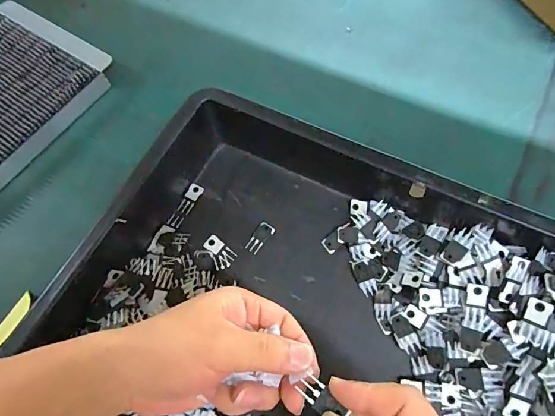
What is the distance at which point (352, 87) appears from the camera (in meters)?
0.458

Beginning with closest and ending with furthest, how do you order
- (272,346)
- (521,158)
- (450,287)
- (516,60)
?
(272,346)
(450,287)
(521,158)
(516,60)

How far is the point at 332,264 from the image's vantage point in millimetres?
366

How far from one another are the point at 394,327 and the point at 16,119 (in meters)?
0.470

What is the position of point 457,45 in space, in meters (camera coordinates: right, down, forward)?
(0.237, -0.214, 0.492)

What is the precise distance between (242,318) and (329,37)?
0.407 metres

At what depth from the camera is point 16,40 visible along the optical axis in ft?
1.598

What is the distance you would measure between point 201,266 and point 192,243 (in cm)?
2.6

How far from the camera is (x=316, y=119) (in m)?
0.419

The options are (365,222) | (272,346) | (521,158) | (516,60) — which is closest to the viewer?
(272,346)

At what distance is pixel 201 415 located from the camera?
302 millimetres

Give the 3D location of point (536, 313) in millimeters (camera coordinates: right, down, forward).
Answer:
(195, 79, 280)

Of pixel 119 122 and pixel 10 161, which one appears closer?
pixel 10 161

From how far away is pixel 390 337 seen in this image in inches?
13.13

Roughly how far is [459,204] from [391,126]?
0.127 meters

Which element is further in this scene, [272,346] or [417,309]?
[417,309]

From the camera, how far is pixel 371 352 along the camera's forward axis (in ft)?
1.091

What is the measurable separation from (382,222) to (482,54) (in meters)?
0.298

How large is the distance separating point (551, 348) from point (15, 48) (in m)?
0.655

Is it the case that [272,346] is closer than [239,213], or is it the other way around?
[272,346]

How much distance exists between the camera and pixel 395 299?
347 mm

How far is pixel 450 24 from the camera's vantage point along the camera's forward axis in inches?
19.96

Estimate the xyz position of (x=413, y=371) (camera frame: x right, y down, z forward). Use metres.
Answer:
(0.117, 0.140, 0.321)
